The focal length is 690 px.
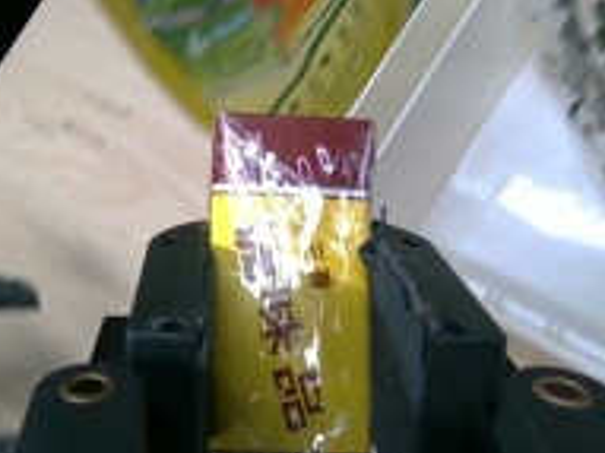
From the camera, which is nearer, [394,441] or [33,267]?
[394,441]

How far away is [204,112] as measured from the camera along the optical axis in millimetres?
229

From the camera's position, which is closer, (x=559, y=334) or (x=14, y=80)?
(x=559, y=334)

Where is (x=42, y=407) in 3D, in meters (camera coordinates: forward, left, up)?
(0.065, 0.025, -0.018)

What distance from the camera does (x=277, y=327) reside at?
0.315ft

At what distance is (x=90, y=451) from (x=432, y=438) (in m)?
0.038

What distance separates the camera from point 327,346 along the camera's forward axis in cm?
9.6

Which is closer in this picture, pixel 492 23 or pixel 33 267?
pixel 492 23

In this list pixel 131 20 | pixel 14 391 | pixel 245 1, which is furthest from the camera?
pixel 14 391

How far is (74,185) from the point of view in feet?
1.432

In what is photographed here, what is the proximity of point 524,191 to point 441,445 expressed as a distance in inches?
9.81

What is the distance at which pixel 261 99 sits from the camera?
0.248 metres

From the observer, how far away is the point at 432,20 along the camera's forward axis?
0.974 feet

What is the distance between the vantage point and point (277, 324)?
96 mm

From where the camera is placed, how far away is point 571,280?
0.291m

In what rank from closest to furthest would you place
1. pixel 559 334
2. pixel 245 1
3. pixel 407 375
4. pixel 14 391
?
pixel 407 375, pixel 245 1, pixel 559 334, pixel 14 391

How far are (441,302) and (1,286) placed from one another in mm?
295

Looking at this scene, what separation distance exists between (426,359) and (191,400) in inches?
1.02

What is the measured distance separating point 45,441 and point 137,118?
1.287 ft

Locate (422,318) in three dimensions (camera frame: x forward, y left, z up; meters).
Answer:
(0.080, -0.013, -0.010)

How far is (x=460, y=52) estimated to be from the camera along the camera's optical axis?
0.285 meters

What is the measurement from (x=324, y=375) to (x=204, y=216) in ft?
0.963

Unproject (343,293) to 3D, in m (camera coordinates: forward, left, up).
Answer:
(0.098, -0.005, -0.009)
